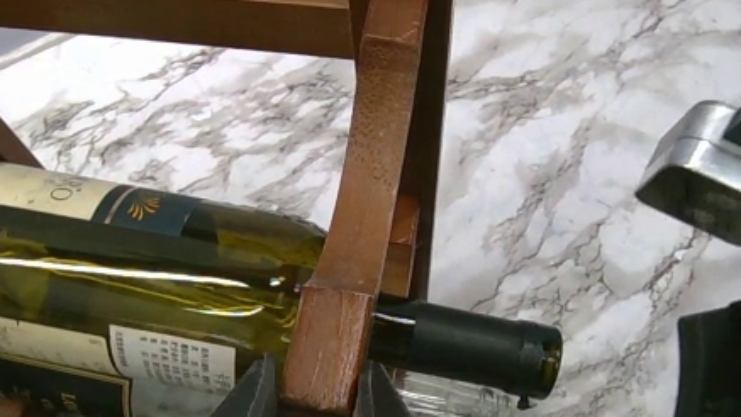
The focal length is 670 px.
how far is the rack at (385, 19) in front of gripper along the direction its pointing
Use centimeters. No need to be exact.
Roughly 8 centimeters.
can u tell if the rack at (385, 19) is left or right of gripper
From what I can see, right.
